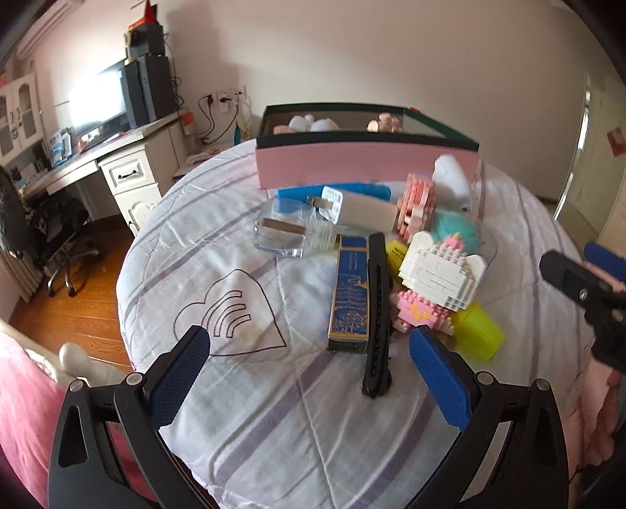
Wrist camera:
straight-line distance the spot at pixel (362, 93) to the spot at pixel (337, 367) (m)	1.497
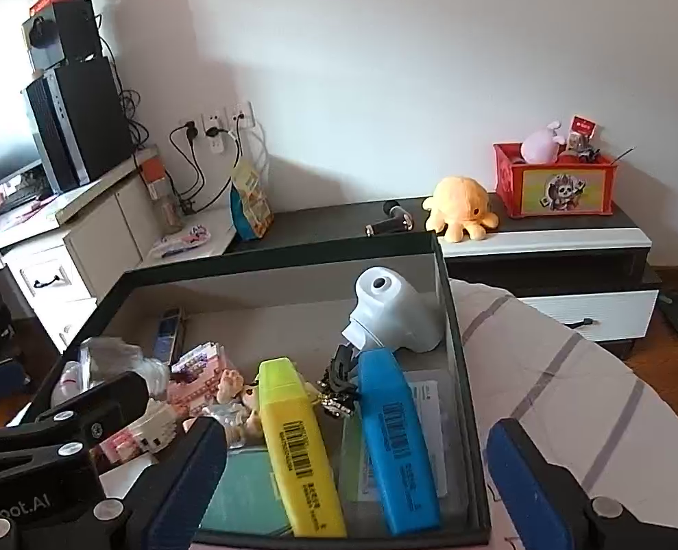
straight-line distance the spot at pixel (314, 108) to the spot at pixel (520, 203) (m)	0.661
